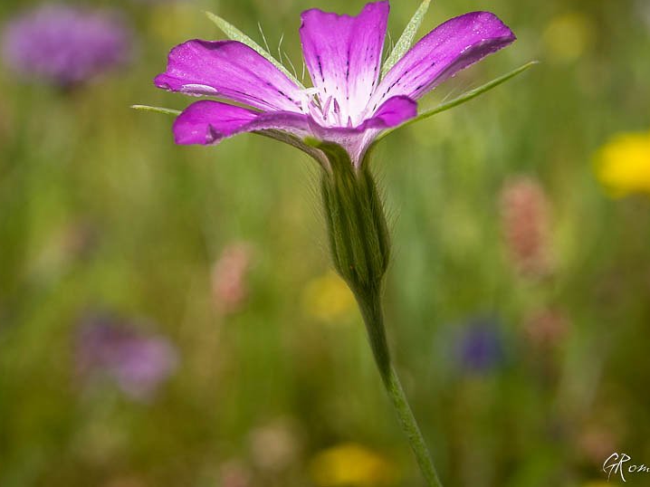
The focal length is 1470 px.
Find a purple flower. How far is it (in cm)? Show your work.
Location: (333, 78)
Endpoints: (155, 84), (514, 39)
Size in the image = √((514 − 155)² + (84 − 39)²) = 362 px
Physical size ≈ 4.0 cm
Distance = focal length × physical size / size in the image = 1470 × 4.0 / 362 = 16.2 cm
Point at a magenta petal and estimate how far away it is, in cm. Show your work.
Location: (229, 75)
Endpoints: (168, 61), (300, 92)
Size in the image = √((300 − 168)² + (92 − 61)²) = 136 px
Physical size ≈ 1.5 cm
Distance = focal length × physical size / size in the image = 1470 × 1.5 / 136 = 16.2 cm
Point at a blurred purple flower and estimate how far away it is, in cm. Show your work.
Location: (65, 44)
Endpoints: (1, 45), (129, 42)
Size in the image = √((129 − 1)² + (45 − 42)²) = 128 px
Physical size ≈ 3.3 cm
Distance = focal length × physical size / size in the image = 1470 × 3.3 / 128 = 37.9 cm
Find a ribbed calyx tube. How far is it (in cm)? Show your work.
Location: (356, 224)
Endpoints: (337, 146), (372, 300)
Size in the image = √((372 − 337)² + (300 − 146)²) = 158 px
Physical size ≈ 1.7 cm
Distance = focal length × physical size / size in the image = 1470 × 1.7 / 158 = 15.8 cm
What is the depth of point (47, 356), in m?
0.401
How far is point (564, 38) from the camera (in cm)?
49.3
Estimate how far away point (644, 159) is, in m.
0.329
